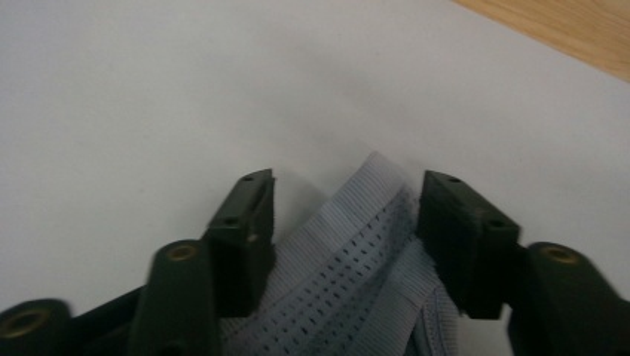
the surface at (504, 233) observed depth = 7 cm
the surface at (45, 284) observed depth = 11 cm
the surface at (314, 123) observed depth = 13 cm
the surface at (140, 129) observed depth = 13 cm
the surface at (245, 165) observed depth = 13 cm
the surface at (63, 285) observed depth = 11 cm
